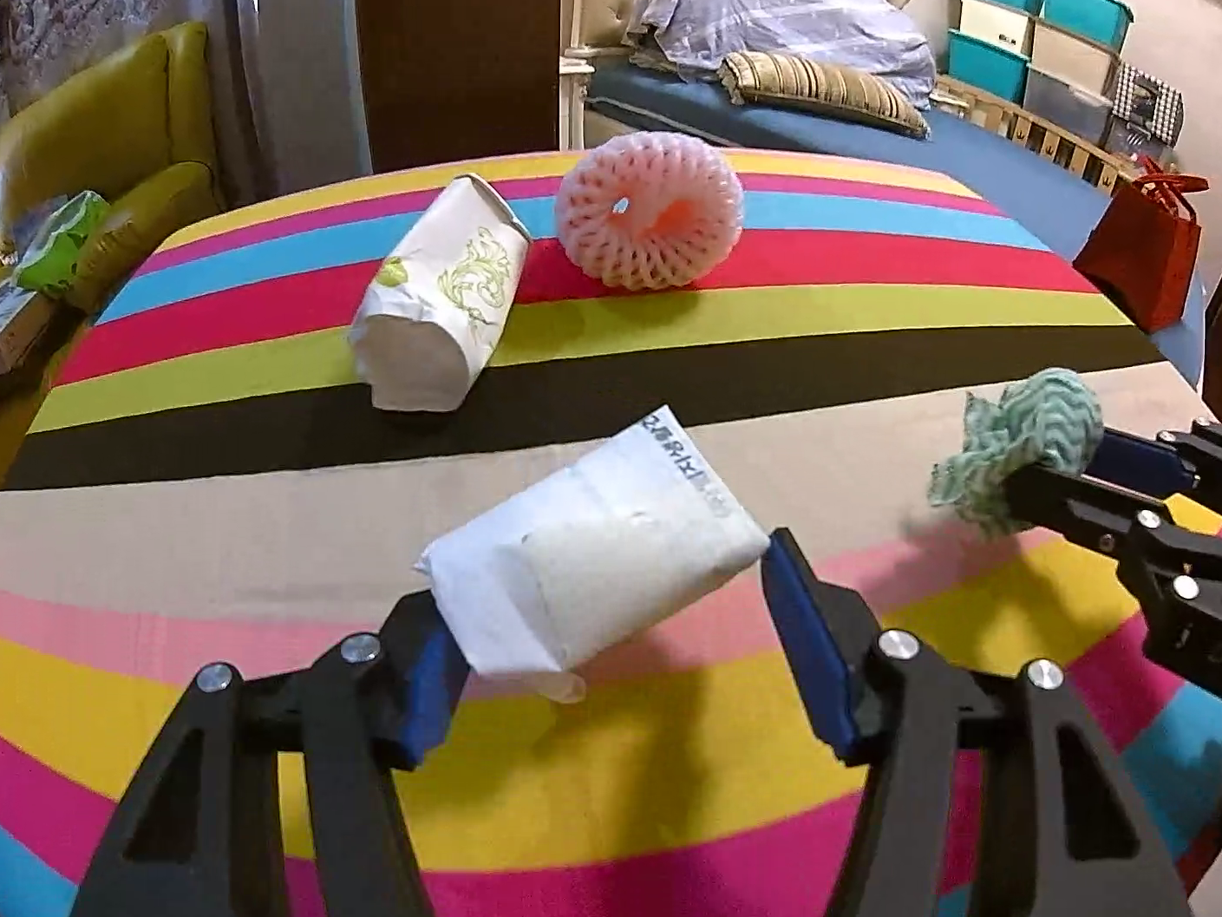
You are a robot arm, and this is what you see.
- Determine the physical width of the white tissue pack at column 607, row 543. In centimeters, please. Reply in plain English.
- To grasp the white tissue pack at column 607, row 543, the gripper must open about 3.5 cm.
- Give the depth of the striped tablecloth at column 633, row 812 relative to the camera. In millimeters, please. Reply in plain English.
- The striped tablecloth at column 633, row 812 appears at a camera distance of 97 mm.
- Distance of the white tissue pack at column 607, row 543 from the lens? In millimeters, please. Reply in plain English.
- The distance between the lens and the white tissue pack at column 607, row 543 is 97 mm.
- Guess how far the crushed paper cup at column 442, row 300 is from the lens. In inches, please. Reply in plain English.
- In this image, the depth of the crushed paper cup at column 442, row 300 is roughly 6.7 in.
